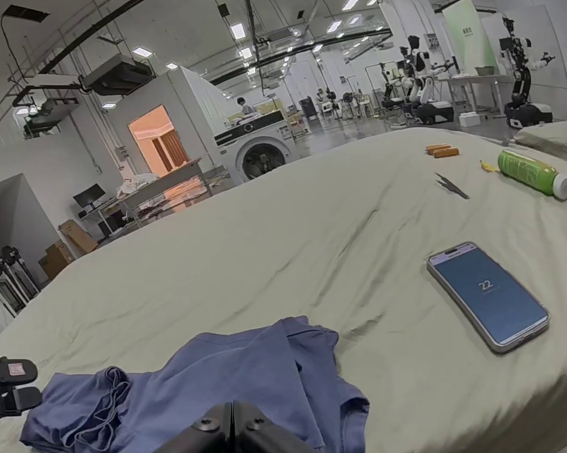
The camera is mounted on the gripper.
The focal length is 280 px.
Q1. Range to the surface at <38, 95>, in m? Leave out the unit.
A1. 4.15

Q2. I'd like the distance from the camera to the surface at <120, 81>. (Unit: m) Leave out the unit.
A2. 5.10

Q3. How far do you reckon the surface at <439, 175> is from the surface at <469, 302>, in m? Leave out the unit.
A3. 0.39

Q4. Depth ordering question: the surface at <100, 165> in front of the surface at <439, 175> relative to the camera? Yes or no?
A4. no

